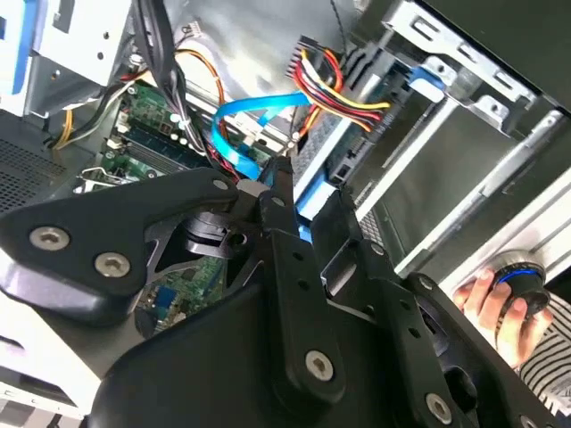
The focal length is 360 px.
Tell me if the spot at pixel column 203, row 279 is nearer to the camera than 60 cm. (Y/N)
Y
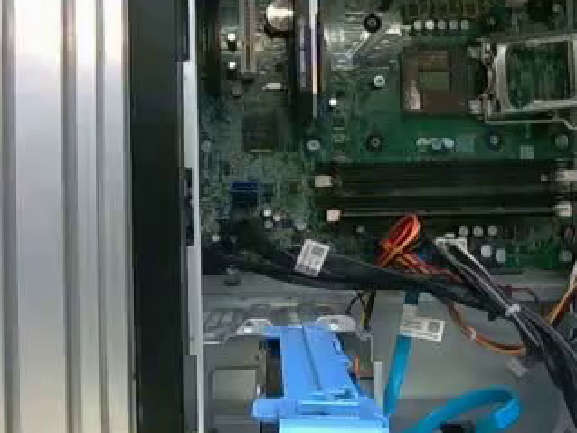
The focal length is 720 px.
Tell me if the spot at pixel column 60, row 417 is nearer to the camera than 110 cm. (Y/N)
Y
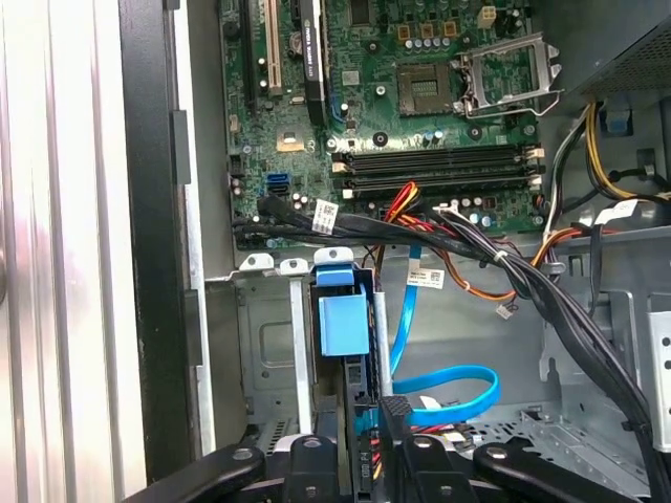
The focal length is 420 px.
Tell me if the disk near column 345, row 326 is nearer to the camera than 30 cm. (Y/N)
Y
